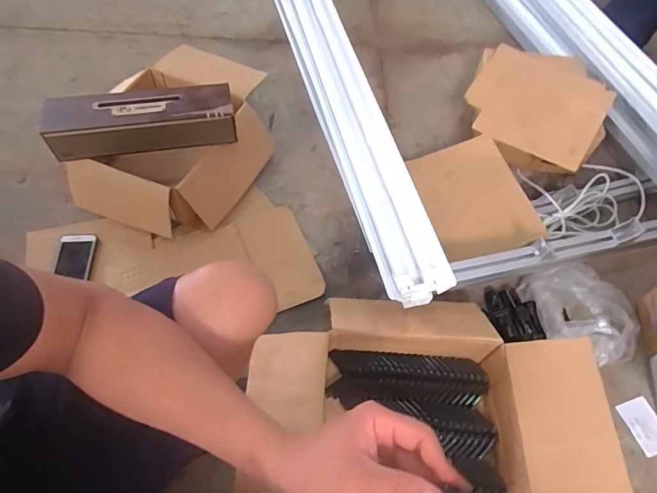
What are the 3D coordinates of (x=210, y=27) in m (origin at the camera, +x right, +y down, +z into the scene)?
(-0.400, -0.745, 1.468)

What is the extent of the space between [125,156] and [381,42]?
0.904 meters

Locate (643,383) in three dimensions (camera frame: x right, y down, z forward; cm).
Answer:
(63.8, 27.7, 87.6)

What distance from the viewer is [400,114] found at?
127.7cm

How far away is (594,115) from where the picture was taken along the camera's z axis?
1.063m

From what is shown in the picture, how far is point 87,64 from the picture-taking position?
141.1cm

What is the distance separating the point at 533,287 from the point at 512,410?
30.0 centimetres

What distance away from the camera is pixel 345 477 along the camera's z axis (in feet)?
1.059

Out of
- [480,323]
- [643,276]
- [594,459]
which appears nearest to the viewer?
[594,459]

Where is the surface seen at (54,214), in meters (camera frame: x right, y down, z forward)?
(-0.685, -0.079, 1.083)

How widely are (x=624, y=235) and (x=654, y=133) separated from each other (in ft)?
1.325

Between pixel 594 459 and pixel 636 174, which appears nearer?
pixel 594 459

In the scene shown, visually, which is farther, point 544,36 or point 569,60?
point 544,36

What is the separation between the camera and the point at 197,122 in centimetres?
93.5

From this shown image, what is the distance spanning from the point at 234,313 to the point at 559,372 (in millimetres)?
555

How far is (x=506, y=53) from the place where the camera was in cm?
119.6

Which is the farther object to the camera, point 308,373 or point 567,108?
point 567,108

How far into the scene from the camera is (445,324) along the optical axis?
80.2 centimetres

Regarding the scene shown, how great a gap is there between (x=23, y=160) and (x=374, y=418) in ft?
3.968

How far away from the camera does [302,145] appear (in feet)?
3.797

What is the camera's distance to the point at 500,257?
84.7 centimetres

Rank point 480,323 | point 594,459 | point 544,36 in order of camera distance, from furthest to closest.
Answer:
point 544,36 > point 480,323 > point 594,459

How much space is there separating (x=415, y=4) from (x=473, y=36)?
251mm
